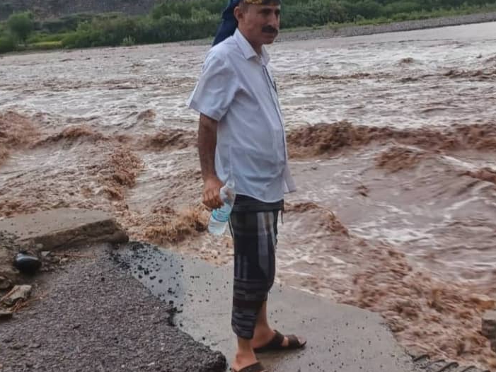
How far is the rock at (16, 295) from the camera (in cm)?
403.5
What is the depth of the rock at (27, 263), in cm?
441.0
